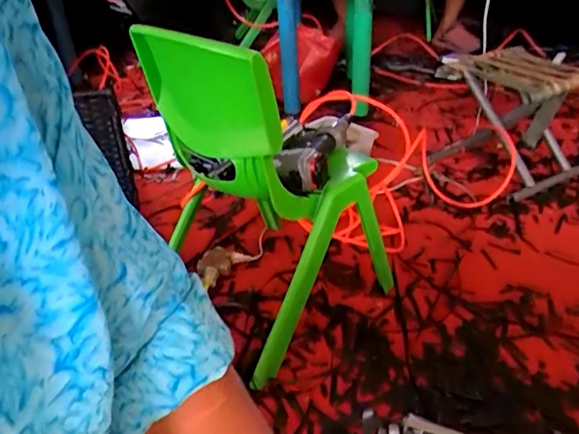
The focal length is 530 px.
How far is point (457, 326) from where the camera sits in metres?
0.958

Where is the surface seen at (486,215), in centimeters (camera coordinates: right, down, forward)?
(48.4, -0.5, 129.5)

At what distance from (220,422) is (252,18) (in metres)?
2.736

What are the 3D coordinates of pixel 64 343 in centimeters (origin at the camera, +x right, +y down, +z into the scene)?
(-9.1, 5.2, 21.4)

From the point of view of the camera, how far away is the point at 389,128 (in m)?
1.621

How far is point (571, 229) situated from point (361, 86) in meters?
0.819

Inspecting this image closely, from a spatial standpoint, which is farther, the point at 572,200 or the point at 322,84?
the point at 322,84

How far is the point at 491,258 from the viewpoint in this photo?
111.8 cm

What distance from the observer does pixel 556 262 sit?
3.610ft

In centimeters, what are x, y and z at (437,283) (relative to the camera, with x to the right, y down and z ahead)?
(30.0, 13.5, 107.1)

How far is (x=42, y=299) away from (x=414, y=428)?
0.335m

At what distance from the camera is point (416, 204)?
133.5 centimetres

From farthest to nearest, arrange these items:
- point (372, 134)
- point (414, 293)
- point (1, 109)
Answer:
point (372, 134) → point (414, 293) → point (1, 109)

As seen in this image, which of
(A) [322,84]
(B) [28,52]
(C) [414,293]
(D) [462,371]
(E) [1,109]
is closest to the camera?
(E) [1,109]

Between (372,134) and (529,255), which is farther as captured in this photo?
(372,134)

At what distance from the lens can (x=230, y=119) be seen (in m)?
0.754

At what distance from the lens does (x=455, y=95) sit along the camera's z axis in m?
1.951

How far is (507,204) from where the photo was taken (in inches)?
52.12

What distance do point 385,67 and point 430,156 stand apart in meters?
0.862

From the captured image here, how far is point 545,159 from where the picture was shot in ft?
4.731

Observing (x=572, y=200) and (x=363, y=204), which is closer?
(x=363, y=204)

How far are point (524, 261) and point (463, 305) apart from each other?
0.698ft

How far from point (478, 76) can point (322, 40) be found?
773mm
